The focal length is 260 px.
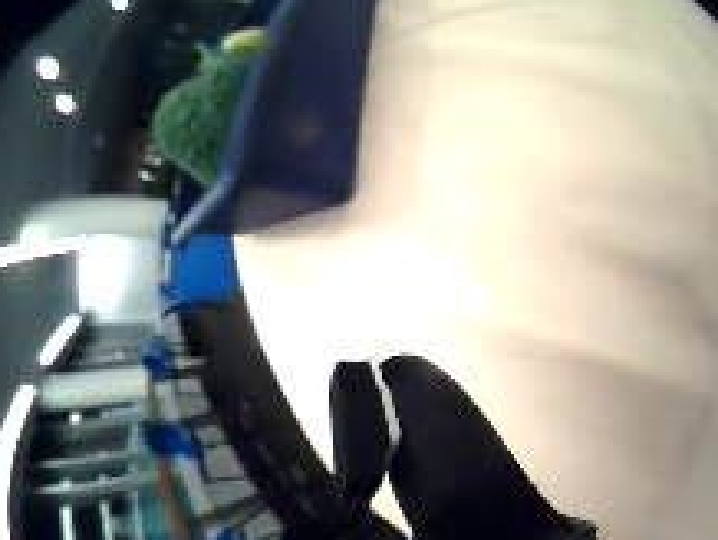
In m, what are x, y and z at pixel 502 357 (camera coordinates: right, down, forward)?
(0.075, 0.044, 0.118)

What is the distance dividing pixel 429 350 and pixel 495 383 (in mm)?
43

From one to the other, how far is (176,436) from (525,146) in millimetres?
2247

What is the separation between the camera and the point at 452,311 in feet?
0.46

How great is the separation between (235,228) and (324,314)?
144mm

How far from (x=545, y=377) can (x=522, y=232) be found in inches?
2.87

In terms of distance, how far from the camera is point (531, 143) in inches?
4.37

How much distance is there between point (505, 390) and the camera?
11.5cm

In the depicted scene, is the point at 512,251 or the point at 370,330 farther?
the point at 370,330

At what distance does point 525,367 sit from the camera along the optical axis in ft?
0.36

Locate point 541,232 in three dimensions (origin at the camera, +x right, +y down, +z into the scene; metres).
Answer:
(0.089, -0.020, 0.109)

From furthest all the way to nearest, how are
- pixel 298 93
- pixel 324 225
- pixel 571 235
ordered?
pixel 324 225
pixel 298 93
pixel 571 235

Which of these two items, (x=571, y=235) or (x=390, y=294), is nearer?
(x=571, y=235)

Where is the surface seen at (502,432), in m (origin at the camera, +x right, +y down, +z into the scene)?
(0.081, 0.087, 0.112)

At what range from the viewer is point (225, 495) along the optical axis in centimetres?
142.3

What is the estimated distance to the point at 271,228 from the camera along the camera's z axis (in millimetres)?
277

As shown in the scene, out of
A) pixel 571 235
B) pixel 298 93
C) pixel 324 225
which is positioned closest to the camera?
pixel 571 235

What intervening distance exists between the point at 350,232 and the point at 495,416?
0.512 feet

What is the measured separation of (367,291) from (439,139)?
0.11m

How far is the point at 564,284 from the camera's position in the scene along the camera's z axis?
0.10m

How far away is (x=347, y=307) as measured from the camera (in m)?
0.19

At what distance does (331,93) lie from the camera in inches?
6.29
